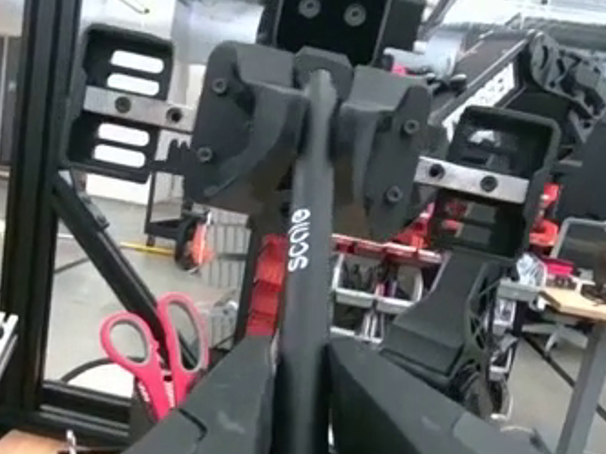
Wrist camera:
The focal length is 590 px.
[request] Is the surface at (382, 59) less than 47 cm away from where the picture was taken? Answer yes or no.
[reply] yes
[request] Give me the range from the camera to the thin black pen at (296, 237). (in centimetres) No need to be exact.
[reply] 12
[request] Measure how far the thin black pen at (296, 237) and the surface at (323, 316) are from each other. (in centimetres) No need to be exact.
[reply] 2
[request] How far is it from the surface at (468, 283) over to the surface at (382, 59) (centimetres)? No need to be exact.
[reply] 28
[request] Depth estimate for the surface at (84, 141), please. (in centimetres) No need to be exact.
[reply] 24
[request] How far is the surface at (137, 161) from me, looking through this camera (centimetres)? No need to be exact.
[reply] 24
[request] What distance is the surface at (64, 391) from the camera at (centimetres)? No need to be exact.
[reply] 54
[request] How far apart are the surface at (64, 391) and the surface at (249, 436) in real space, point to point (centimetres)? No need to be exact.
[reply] 54
